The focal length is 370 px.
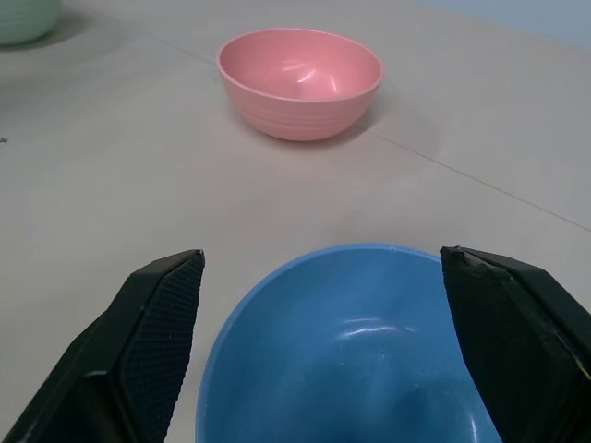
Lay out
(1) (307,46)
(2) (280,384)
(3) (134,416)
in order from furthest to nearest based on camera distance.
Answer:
(1) (307,46) → (2) (280,384) → (3) (134,416)

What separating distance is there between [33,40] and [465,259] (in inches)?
19.93

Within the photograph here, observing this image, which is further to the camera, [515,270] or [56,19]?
[56,19]

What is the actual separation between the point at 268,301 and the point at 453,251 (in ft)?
0.300

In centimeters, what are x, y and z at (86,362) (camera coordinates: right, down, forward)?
(-3.3, 2.3, 5.8)

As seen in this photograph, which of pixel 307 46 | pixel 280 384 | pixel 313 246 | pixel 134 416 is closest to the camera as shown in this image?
pixel 134 416

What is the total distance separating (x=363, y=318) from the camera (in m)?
0.191

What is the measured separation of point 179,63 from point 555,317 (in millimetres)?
439

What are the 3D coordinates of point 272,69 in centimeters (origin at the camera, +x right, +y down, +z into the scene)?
(-1.7, -14.5, 34.7)

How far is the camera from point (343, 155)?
32.1 centimetres

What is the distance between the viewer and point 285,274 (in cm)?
16.6

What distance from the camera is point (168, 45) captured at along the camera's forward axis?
44.1cm

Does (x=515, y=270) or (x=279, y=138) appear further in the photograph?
(x=279, y=138)

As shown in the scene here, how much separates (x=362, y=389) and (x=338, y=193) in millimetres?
153

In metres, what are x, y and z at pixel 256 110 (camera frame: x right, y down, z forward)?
(-0.026, -0.085, 0.277)

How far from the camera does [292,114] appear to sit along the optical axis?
0.269 metres

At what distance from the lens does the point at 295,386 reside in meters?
0.176

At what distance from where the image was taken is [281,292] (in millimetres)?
169

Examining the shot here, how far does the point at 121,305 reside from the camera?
0.222 ft

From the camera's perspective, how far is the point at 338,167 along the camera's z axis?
0.310m

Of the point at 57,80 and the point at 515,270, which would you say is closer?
the point at 515,270

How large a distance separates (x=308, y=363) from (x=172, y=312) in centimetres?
12.2

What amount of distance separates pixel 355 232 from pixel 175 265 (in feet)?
0.636
